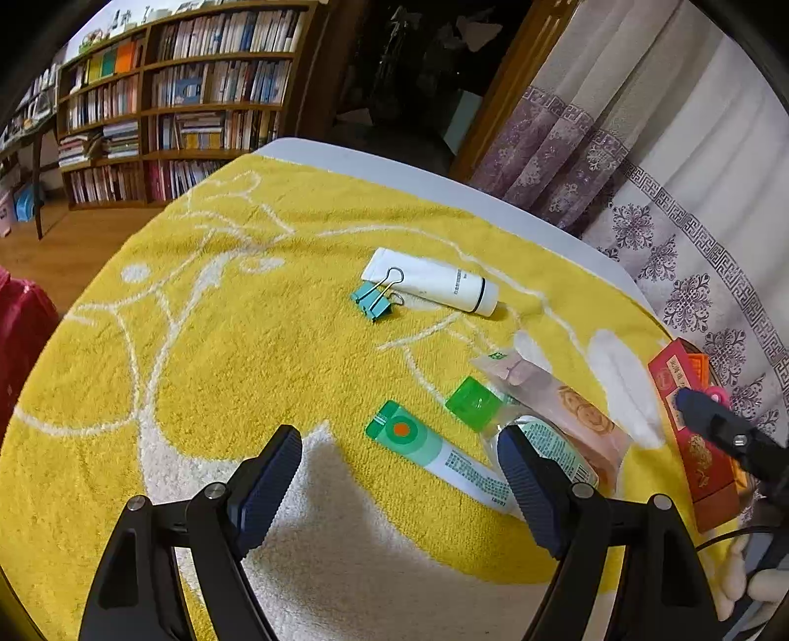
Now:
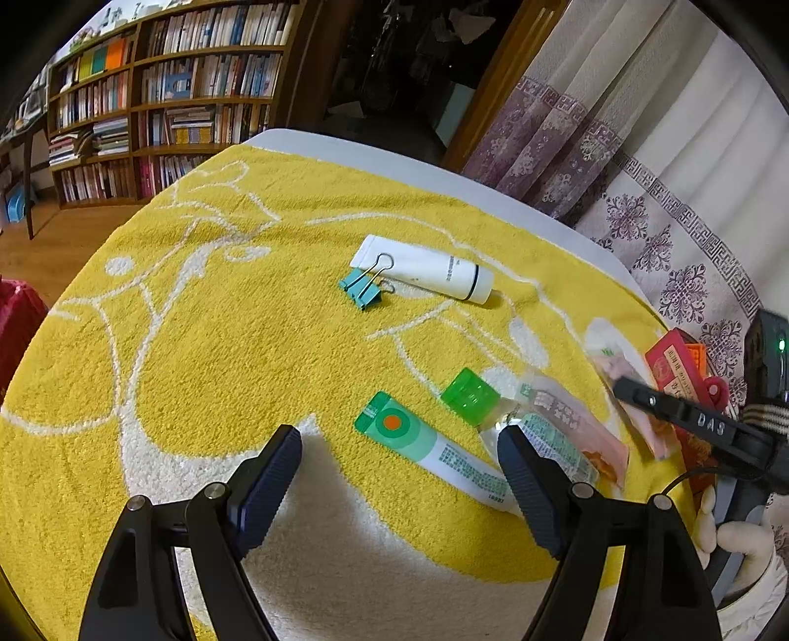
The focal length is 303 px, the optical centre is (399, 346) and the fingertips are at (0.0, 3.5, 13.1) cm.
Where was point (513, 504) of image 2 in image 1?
[514, 506]
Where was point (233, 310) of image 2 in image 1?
[249, 320]
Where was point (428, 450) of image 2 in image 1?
[435, 456]
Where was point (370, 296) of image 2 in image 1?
[380, 308]
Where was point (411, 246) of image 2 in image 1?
[419, 259]
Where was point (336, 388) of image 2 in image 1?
[348, 397]
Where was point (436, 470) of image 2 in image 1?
[442, 475]
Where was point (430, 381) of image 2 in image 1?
[437, 391]
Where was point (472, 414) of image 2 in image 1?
[476, 421]
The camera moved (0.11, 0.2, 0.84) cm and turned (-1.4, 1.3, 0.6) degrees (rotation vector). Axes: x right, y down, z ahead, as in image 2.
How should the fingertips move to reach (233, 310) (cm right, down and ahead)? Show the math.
In image 1: (249, 320)
Lens distortion: too large to triangulate
Depth ≈ 14.9 cm
Right of the camera ≈ -9.2 cm
Down from the camera ≈ -2.0 cm
Offset = (right, down, depth) - fingertips = (-9.2, -2.0, 14.9) - (0.0, 3.5, 13.1) = (-9.2, -5.5, 1.8) cm
If I closed now, would that point be between the fingertips? no
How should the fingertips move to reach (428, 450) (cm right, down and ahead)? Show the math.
In image 1: (435, 456)
Lens distortion: small
With the camera's turn undone = (435, 456) rotated by (1.4, -1.3, -0.6) degrees = (429, 447)
Disparity in y = 447 - 450 = -3 px, too small to triangulate
Depth ≈ 13.0 cm
Right of the camera ≈ 1.3 cm
Down from the camera ≈ 4.7 cm
Offset = (right, down, depth) - fingertips = (1.3, 4.7, 13.0) - (0.0, 3.5, 13.1) = (1.3, 1.2, -0.1) cm
If I closed now, would that point be between the fingertips? maybe
